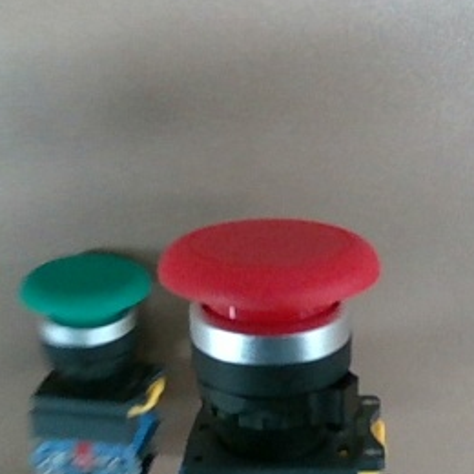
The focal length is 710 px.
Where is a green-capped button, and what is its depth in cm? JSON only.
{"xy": [82, 290], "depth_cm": 21.8}
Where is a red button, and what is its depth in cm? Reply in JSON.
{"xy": [268, 276], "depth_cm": 12.6}
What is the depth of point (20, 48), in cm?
22.1
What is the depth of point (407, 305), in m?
0.240
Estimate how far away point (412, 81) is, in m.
0.217
